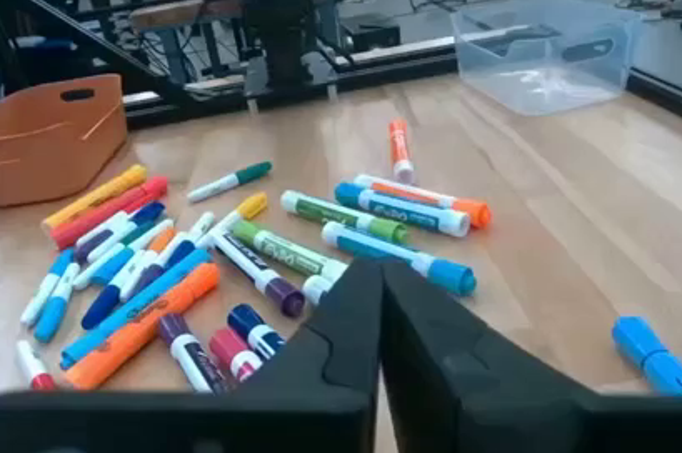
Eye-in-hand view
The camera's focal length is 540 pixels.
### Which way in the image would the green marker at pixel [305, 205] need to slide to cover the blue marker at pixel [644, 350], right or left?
right

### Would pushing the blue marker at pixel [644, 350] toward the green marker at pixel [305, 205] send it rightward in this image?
no

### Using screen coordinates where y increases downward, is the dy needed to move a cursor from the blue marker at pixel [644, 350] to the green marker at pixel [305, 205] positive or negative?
negative

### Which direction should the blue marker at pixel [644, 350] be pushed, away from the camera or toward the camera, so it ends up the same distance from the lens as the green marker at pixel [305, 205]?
away from the camera

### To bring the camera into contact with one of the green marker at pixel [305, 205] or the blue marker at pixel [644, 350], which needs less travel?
the blue marker

